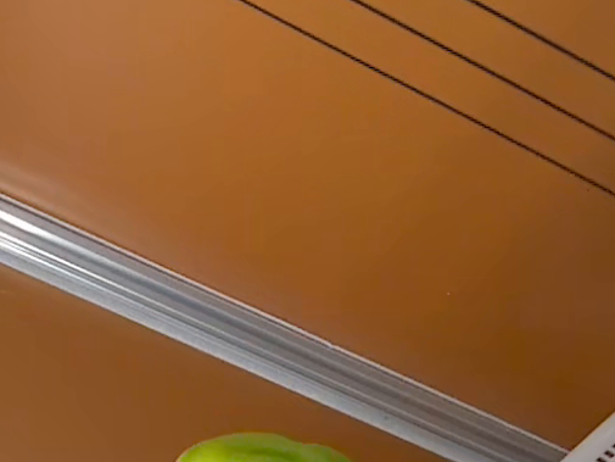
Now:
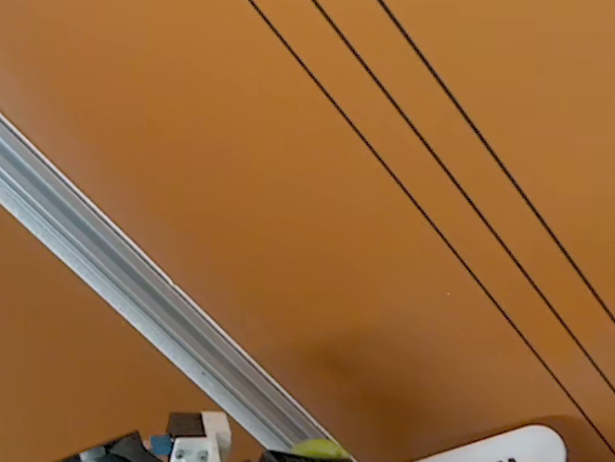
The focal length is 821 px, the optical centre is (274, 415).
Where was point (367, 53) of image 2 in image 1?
[438, 34]
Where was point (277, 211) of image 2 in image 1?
[405, 226]
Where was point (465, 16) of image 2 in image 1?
out of view
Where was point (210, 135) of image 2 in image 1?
[325, 185]
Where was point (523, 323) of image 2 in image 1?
out of view
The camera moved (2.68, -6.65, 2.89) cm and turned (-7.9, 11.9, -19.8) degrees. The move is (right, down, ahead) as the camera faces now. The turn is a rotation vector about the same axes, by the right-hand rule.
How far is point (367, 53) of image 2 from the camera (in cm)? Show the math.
Same point in image 1: (438, 34)
Lens distortion: small, but non-square pixels can throw off triangulation
Depth by eye ≈ 45.5 cm
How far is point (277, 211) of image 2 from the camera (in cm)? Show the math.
Same point in image 1: (405, 226)
Lens distortion: small, but non-square pixels can throw off triangulation
Depth by eye ≈ 61.6 cm
